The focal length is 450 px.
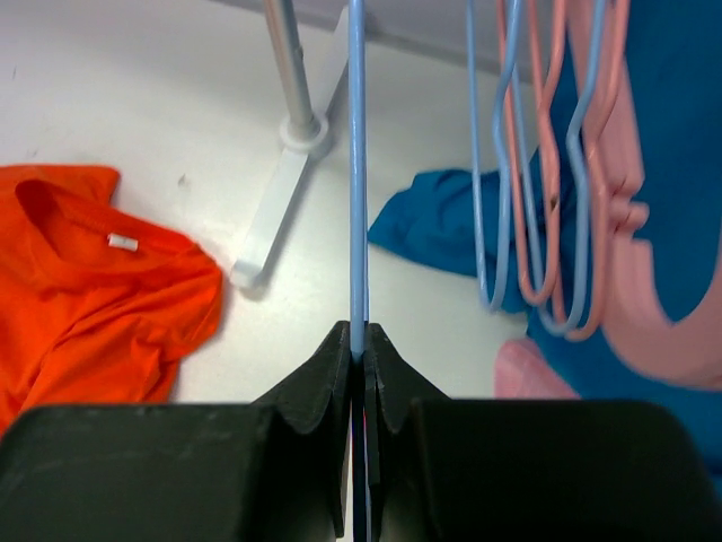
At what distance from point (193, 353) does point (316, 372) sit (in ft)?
1.247

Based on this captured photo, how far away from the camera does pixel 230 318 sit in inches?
17.73

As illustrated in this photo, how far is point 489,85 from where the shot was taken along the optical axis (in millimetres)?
532

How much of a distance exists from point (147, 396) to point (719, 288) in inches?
16.38

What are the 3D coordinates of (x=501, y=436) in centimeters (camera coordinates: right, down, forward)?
(1.1, 1.2, 3.2)

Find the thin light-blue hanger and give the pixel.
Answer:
(358, 169)

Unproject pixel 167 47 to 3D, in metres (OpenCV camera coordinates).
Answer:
(-0.246, -0.287, 0.571)

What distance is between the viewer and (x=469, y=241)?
1.400 feet

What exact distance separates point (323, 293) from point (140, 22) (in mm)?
457

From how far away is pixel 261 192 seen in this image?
49.6cm

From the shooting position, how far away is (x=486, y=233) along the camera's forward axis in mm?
417

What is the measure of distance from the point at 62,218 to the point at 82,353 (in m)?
0.160

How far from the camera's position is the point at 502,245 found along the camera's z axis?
16.14 inches

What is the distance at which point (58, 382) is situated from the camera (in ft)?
1.230

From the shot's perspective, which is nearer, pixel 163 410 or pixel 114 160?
pixel 163 410

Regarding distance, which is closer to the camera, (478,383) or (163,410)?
(163,410)

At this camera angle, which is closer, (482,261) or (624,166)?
(624,166)

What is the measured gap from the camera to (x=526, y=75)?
527mm
